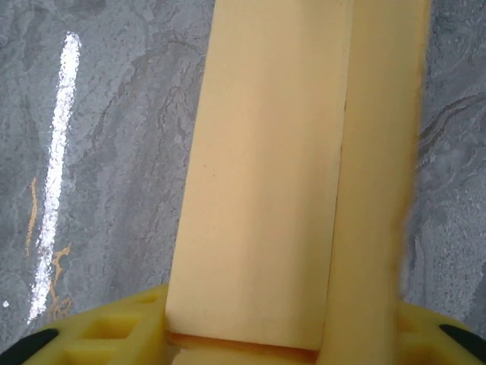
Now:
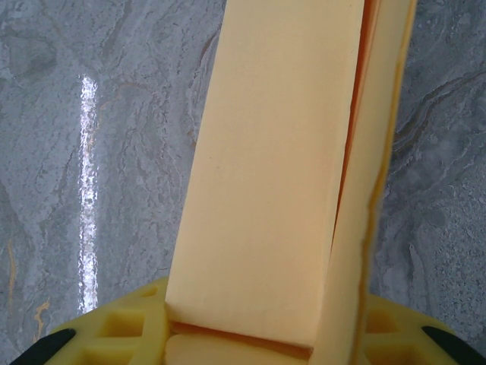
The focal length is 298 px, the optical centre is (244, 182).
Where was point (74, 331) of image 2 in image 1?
on the gripper
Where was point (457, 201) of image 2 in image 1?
[459, 204]
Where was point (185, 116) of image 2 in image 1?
hidden
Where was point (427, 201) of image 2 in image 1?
[435, 200]
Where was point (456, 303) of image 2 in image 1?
[446, 293]
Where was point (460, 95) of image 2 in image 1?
[473, 111]
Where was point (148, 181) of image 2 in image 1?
[186, 141]
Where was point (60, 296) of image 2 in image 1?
[82, 243]
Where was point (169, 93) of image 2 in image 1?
hidden
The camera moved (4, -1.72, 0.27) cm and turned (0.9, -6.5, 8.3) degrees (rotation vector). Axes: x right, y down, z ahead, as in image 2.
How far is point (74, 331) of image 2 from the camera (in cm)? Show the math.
Match in image 1: it moves with the camera, so can't triangulate
Estimated depth ≈ 6.2 cm
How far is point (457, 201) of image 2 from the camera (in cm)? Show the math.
Match in image 1: (459, 204)
Lens distortion: small
With the camera's turn undone = (459, 204) rotated by (-0.9, 6.5, -8.3) degrees = (517, 174)
Disparity in x = 517 − 457 = 60 px
Pixels from centre = 517 − 244 = 273 px
Depth = (focal length × move right − pixels from centre × move ahead) ÷ disparity = (298 × 4 − 273 × 0.27) ÷ 60 = (1192 − 73.71) ÷ 60 = 1118.29 ÷ 60 = 18.6 cm
